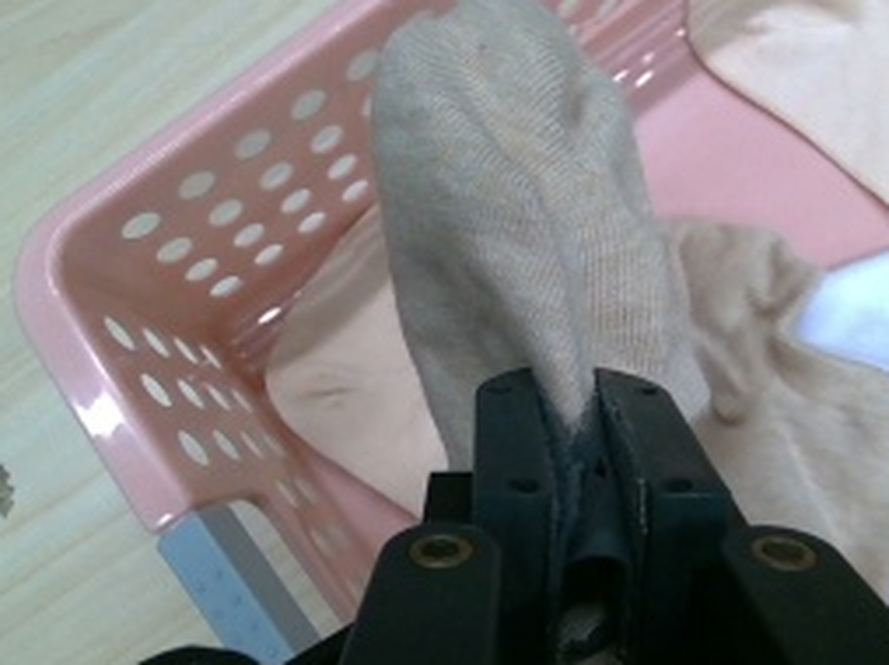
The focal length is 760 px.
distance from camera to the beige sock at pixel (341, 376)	0.223 metres
